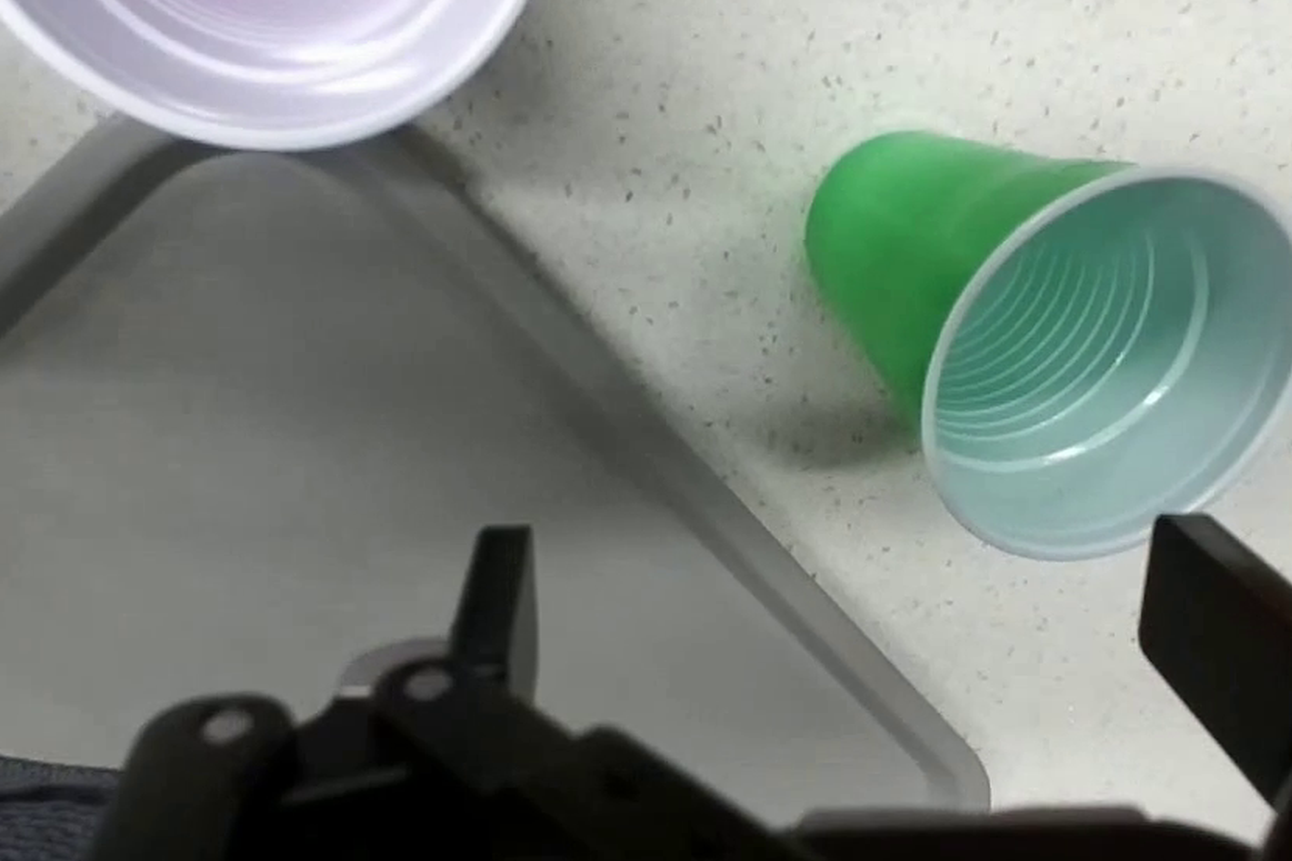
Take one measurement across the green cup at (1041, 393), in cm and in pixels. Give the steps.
Actual size ≈ 8.9 cm
Edges: (1020, 554), (1074, 160)
Size in the image = √((1074 − 1020)² + (554 − 160)²) = 398 px
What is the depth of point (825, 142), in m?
0.330
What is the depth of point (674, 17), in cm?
30.5
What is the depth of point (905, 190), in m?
0.287
